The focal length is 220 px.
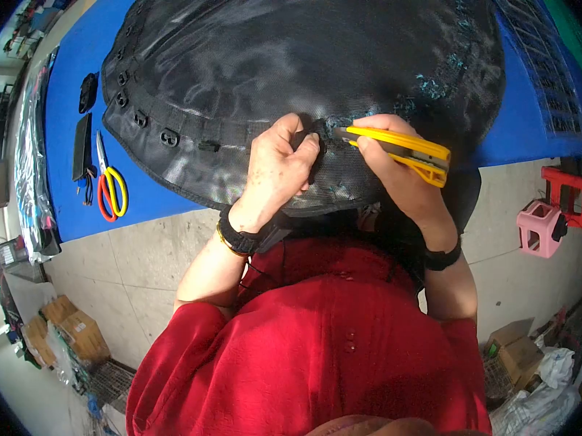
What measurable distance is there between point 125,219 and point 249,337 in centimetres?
37.4

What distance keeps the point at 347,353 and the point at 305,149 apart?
22.3cm

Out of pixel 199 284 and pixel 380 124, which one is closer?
pixel 380 124

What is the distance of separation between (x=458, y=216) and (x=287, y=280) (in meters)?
0.384

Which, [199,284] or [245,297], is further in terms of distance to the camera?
[245,297]

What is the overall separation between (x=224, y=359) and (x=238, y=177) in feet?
0.795

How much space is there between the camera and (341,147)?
0.946 feet

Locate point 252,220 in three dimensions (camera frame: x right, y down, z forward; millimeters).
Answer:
(-45, 3, 259)

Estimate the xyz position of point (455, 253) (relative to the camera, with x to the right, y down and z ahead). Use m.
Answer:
(0.215, 0.047, 0.232)

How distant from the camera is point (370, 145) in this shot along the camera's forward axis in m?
0.221

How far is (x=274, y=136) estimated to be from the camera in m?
0.235

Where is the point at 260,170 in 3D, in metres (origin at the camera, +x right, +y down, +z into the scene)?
(-0.034, -0.052, 0.241)

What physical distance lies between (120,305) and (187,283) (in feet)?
6.024

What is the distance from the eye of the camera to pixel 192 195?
33.6 centimetres

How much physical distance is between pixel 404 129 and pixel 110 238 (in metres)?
1.882

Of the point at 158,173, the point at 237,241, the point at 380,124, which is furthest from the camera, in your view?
the point at 158,173

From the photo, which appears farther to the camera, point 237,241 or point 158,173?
point 158,173

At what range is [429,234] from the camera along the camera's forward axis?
236mm

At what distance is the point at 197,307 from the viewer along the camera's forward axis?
0.289 m

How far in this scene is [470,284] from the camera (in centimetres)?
23.9

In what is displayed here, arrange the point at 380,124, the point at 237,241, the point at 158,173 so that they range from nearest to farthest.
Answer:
the point at 380,124 < the point at 237,241 < the point at 158,173

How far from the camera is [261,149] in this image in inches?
9.33

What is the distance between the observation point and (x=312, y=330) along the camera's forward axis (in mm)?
184
